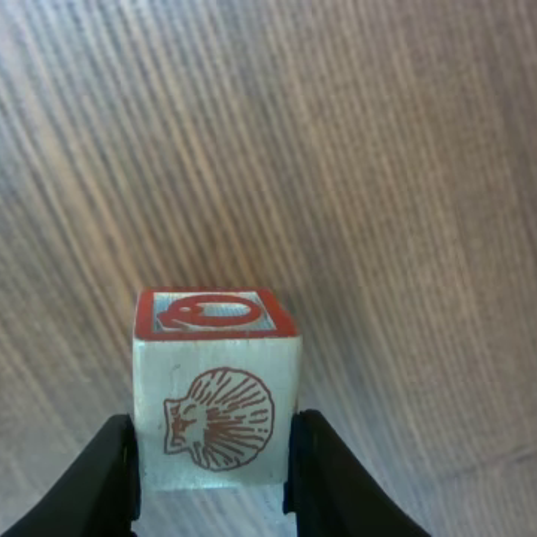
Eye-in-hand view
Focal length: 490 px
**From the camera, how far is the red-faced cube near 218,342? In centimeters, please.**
8.5 centimeters

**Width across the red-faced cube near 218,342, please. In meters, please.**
0.029 meters

